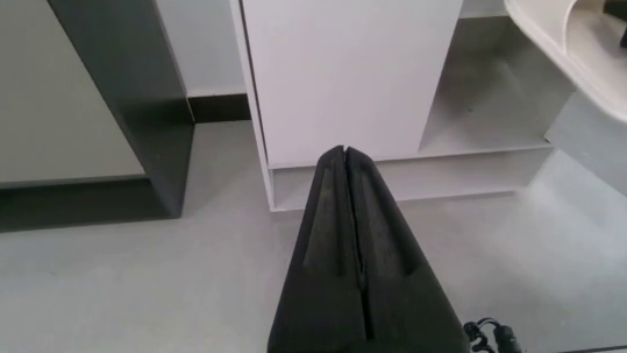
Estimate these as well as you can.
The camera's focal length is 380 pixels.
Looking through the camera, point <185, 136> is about 803 millimeters away.
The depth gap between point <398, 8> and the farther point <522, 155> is 281 millimeters.
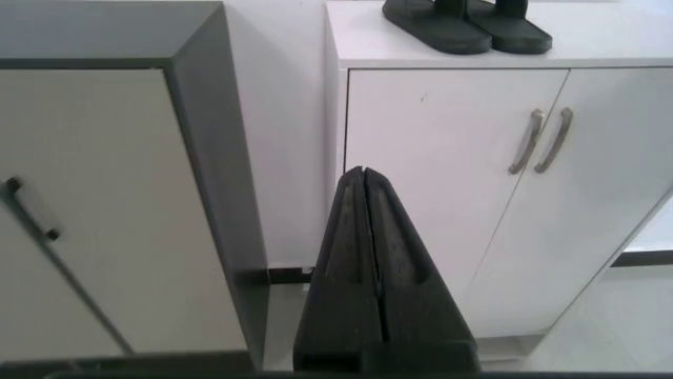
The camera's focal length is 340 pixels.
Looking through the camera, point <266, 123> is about 728 millimeters away.
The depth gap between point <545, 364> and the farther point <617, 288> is 150 millimeters.
